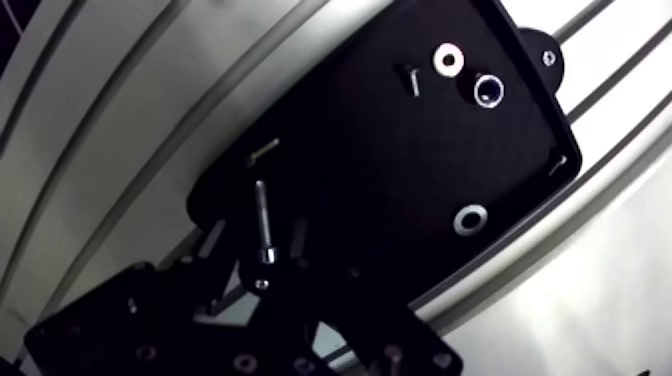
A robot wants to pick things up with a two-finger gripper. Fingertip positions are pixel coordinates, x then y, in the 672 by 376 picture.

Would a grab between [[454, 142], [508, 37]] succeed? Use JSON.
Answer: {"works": false, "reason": "blocked"}

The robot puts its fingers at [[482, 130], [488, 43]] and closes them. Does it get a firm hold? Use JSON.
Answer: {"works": true}

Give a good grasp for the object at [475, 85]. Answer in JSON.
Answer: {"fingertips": [[463, 121], [495, 55]]}

